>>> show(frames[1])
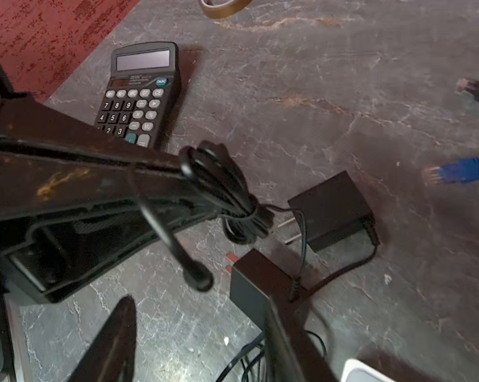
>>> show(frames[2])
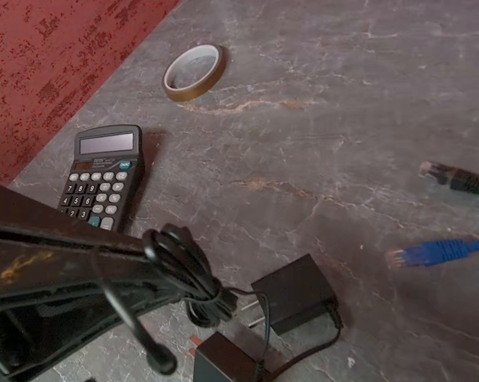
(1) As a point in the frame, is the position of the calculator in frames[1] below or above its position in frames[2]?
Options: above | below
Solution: above
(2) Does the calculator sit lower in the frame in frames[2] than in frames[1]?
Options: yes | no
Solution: yes
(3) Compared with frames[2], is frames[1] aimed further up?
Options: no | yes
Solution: no
